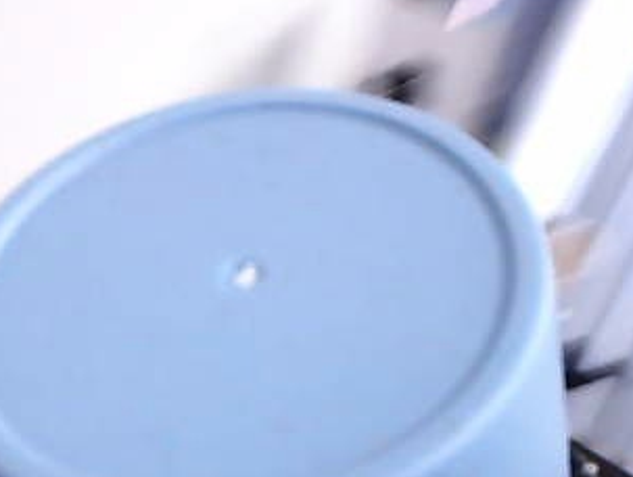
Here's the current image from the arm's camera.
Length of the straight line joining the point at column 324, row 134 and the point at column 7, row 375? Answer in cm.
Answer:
Best guess: 3.9 centimetres.
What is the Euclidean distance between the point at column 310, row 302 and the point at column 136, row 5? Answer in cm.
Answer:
Roughly 91.6 centimetres in a straight line.
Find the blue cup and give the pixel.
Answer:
column 258, row 406
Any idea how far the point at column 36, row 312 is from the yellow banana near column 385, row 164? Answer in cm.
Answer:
I can't find the yellow banana in this picture.
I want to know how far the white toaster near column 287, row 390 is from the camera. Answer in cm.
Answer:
I can't see the white toaster here.
